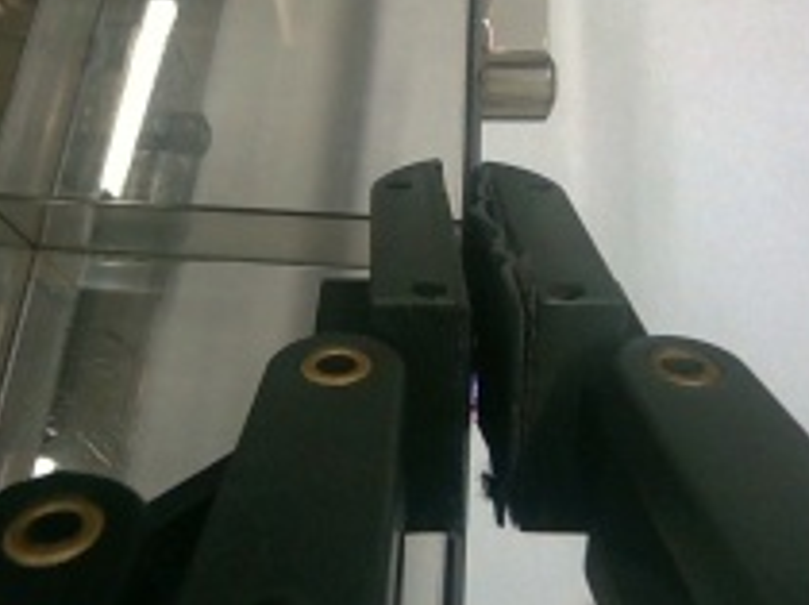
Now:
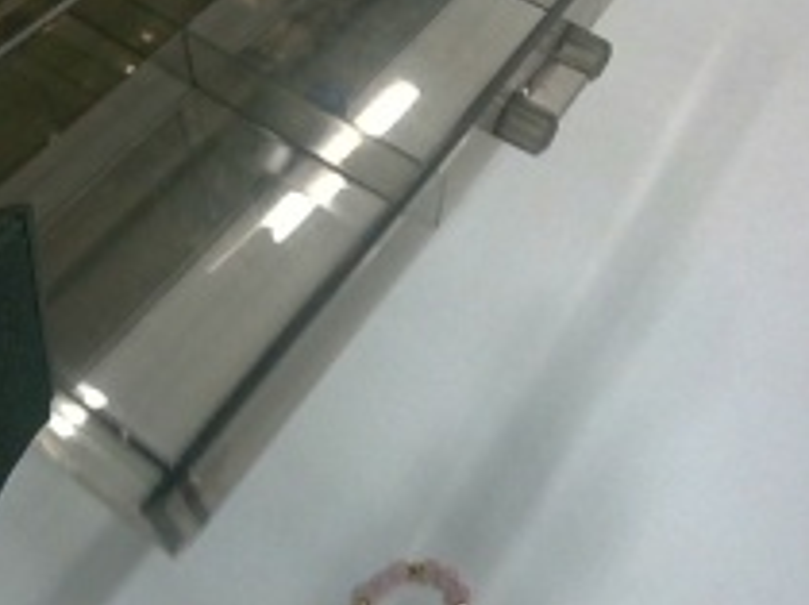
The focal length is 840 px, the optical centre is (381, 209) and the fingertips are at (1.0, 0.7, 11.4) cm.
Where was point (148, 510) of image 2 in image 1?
out of view
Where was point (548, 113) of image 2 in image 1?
[539, 58]
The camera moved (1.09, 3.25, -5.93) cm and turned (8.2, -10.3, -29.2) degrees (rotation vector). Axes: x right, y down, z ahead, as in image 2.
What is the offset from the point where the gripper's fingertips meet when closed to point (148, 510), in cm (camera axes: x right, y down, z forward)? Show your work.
In image 1: out of view, so can't triangulate
Depth ≈ 12.0 cm
Right of the camera = (x - centre x) · depth / focal length = (148 - 381) · 12.0 / 840 = -3.3 cm
Down from the camera = (y - centre y) · depth / focal length = (510 - 209) · 12.0 / 840 = 4.3 cm
Offset = (right, down, depth) - fingertips = (-3.3, 4.3, 12.0) - (1.0, 0.7, 11.4) = (-4.3, 3.6, 0.6) cm
Between the fingers? no
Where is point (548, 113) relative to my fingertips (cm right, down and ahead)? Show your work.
In image 1: (539, 58)
Lens distortion: small
With the camera's turn undone = (539, 58) rotated by (-8.2, 10.3, 29.2) degrees = (721, 309)
Disparity in y = 309 - 113 = 196 px
Pixels from centre = 309 - 209 = 100 px
Depth = (focal length · move down - pixels from centre · move ahead) / disparity = (840 · 3.25 - 100 · (-5.93)) / 196 = (2730 - (-593)) / 196 = 3323 / 196 = 17.0 cm
Right of the camera = (x - centre x) · depth / focal length = (548 - 381) · 17.0 / 840 = 3.4 cm
Down from the camera = (y - centre y) · depth / focal length = (113 - 209) · 17.0 / 840 = -1.9 cm
Offset = (right, down, depth) - fingertips = (3.4, -1.9, 17.0) - (1.0, 0.7, 11.4) = (2.4, -2.6, 5.6) cm
Between the fingers? no
